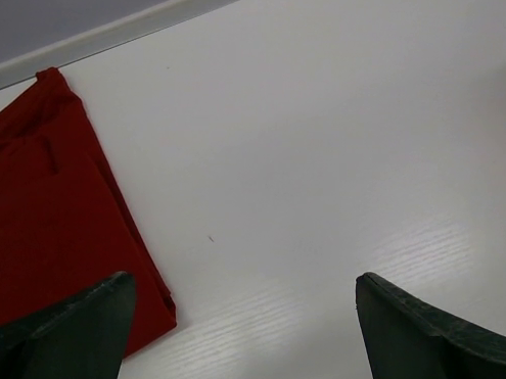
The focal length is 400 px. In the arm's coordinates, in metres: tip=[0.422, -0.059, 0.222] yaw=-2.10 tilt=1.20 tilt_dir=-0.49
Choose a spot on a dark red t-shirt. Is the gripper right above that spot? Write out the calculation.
Dark red t-shirt: pixel (31, 221)
Going straight down, the gripper lands at: (276, 325)
Gap right in the image ≈ -0.212 m
Gap up in the image ≈ 0.088 m
Image right, in the arm's axes = (cos(yaw), sin(yaw)) = (cos(-2.10), sin(-2.10)) = (-0.505, -0.863)
Image up, in the arm's axes = (-sin(yaw), cos(yaw)) = (0.863, -0.505)
Move = gap right × image right + gap up × image up = -0.212 × (-0.505, -0.863) + 0.088 × (0.863, -0.505) = (0.183, 0.139) m
Goal = tip + move = (0.422, -0.059) + (0.183, 0.139) = (0.605, 0.080) m
Distance to move = √(0.183² + 0.139²) = 0.230 m
Lined up (within 0.02 m)? 0.230 ≥ 0.02, so no
